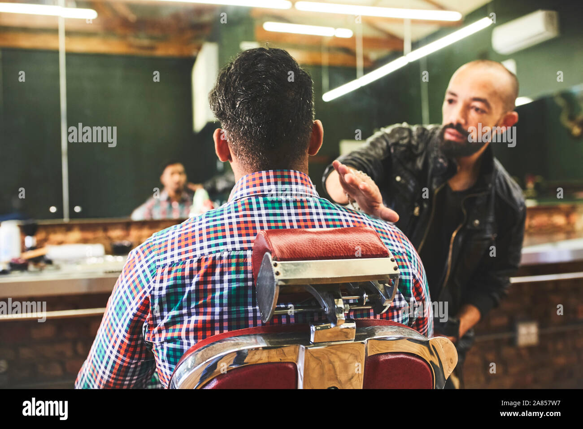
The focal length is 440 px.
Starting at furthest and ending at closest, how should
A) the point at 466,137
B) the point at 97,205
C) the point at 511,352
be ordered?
the point at 97,205 > the point at 511,352 > the point at 466,137

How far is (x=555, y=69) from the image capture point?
3.76 metres

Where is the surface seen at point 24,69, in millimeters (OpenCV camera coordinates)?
(-2331, -1262, 3846)

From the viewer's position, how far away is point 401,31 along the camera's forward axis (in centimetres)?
453

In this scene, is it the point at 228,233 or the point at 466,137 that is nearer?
the point at 228,233

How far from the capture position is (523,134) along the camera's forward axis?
13.8 ft

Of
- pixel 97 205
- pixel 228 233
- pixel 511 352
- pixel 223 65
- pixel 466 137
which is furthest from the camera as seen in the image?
pixel 97 205

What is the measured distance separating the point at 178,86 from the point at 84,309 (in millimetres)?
2576

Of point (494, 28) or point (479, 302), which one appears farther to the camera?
point (494, 28)

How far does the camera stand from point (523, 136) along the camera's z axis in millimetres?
4207

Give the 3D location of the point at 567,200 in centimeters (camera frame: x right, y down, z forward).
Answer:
(275, -14, 439)

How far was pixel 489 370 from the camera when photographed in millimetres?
2717

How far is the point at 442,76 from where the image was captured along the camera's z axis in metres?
2.83

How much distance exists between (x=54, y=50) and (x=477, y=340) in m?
4.08

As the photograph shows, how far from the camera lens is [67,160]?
12.8ft

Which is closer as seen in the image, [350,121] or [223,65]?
[223,65]

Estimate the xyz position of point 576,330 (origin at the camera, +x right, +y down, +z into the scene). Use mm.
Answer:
(1874, 764, 2902)

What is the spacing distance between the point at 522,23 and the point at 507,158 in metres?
1.25

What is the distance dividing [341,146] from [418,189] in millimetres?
1917

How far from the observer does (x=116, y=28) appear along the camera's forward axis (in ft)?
13.2

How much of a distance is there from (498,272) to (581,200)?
2992mm

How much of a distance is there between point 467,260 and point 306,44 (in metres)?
3.11

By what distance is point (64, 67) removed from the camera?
389 centimetres
